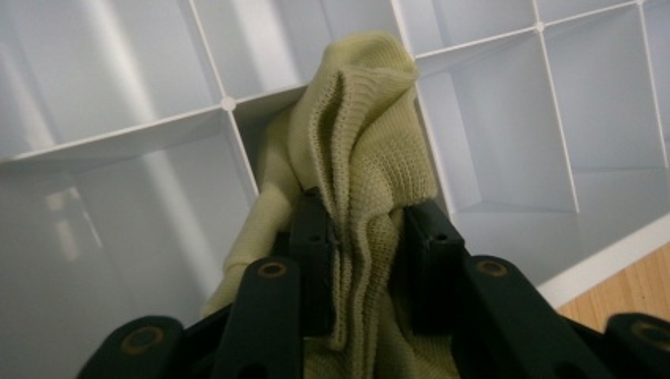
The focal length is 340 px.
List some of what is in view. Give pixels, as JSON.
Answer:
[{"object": "pale yellow-green knitted cloth", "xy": [359, 135]}, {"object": "white compartment tray", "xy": [119, 135]}]

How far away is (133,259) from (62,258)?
0.96 inches

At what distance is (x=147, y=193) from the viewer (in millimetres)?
136

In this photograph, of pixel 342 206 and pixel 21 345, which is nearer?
pixel 342 206

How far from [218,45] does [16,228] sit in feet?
0.335

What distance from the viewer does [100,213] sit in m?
0.132

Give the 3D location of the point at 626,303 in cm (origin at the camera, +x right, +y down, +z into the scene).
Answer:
(20.3, 8.0, 23.7)

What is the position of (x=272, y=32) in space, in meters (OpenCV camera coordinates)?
(-0.027, -0.067, 0.147)

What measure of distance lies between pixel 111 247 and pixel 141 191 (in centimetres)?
2.5

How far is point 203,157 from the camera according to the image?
0.142 m

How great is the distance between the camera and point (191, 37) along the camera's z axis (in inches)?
5.33

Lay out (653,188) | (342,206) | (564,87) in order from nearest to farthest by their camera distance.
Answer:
(342,206) < (653,188) < (564,87)

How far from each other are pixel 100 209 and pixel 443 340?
13.0cm

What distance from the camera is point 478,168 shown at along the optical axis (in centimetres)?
18.3

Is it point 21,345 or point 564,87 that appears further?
point 564,87

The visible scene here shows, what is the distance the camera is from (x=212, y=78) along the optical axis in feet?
0.442

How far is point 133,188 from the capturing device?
0.441ft

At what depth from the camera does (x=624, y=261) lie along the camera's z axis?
110 mm
